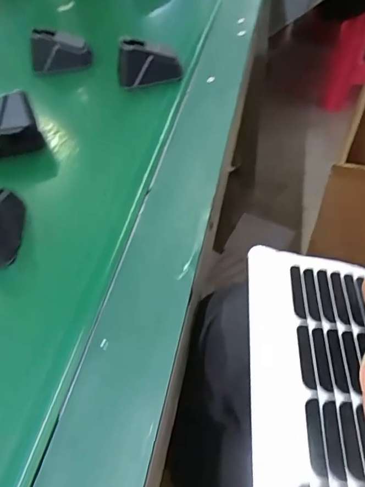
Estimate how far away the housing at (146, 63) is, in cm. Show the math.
Opposite edges: (117, 67), (182, 67)
Real size ≈ 6.8 cm
Size in the image = 182 - 117 = 65 px
Focal length ≈ 390 px
Depth = focal length · real size / size in the image = 390 · 6.8 / 65 = 40.8 cm
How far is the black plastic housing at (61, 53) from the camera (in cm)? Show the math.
Opposite edges: (30, 51), (91, 51)
Real size ≈ 7.1 cm
Size in the image = 91 - 30 = 61 px
Depth = focal length · real size / size in the image = 390 · 7.1 / 61 = 45.4 cm
